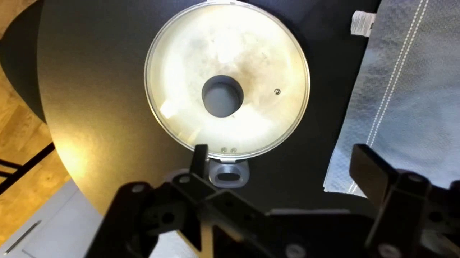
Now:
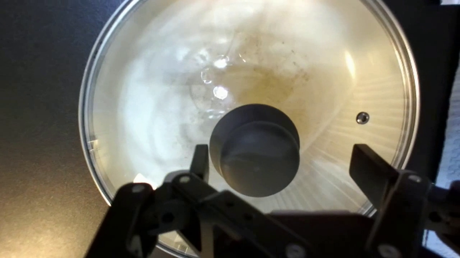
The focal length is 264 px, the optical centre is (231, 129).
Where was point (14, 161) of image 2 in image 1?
[102, 78]
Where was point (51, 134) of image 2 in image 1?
[124, 67]
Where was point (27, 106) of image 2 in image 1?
[114, 49]
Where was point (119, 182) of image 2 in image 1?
[158, 101]
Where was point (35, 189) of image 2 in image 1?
[111, 95]
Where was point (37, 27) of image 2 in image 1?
[126, 7]
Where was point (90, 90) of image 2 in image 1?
[152, 52]
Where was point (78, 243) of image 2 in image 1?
[129, 131]
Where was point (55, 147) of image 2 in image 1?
[125, 75]
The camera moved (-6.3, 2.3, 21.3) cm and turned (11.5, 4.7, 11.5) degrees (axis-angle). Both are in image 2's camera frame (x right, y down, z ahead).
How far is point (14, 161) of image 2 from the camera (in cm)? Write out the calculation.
Same point in image 1: (102, 78)
Lens distortion: small
Without the rotation = (102, 78) rotated by (-11.5, -4.7, -11.5) degrees = (73, 160)
Shift in x = 73 - 14 = 59 px
Pixels from centre = 73 - 231 = -158 px
Depth = (focal length · move right - pixels from centre · move ahead) / shift = (264 · (-6.3) - (-158) · 21.3) / 59 = (-1663.2 - (-3365.4)) / 59 = 1702.2 / 59 = 28.9 cm
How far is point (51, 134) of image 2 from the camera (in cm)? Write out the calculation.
Same point in image 1: (124, 67)
Lens distortion: small
Without the rotation = (124, 67) rotated by (-11.5, -4.7, -11.5) degrees = (95, 144)
Shift in x = 95 - 51 = 44 px
Pixels from centre = 95 - 231 = -136 px
Depth = (focal length · move right - pixels from centre · move ahead) / shift = (264 · (-6.3) - (-136) · 21.3) / 44 = (-1663.2 - (-2896.8)) / 44 = 1233.6 / 44 = 28.0 cm
